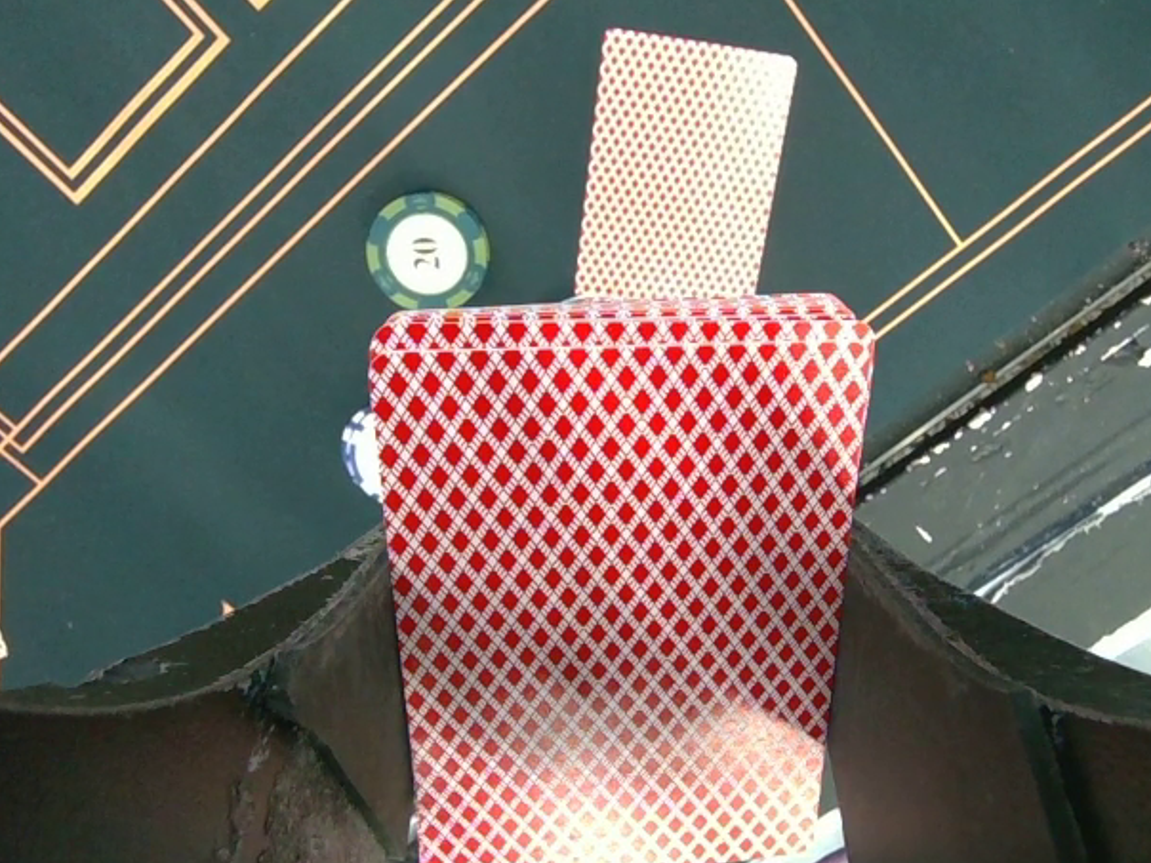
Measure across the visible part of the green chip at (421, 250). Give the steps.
Physical size ≈ 4.1 cm
Opposite edges: (366, 250), (488, 250)
Size in the image = 488 − 366 = 122 px
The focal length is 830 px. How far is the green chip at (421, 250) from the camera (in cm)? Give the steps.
Depth = focal length × physical size / size in the image = 830 × 4.1 / 122 = 27.9 cm
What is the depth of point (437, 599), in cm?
10.9
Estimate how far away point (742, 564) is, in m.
0.113
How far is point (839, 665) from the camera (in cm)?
12.2
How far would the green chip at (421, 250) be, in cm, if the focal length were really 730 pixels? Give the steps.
Depth = focal length × physical size / size in the image = 730 × 4.1 / 122 = 24.5 cm
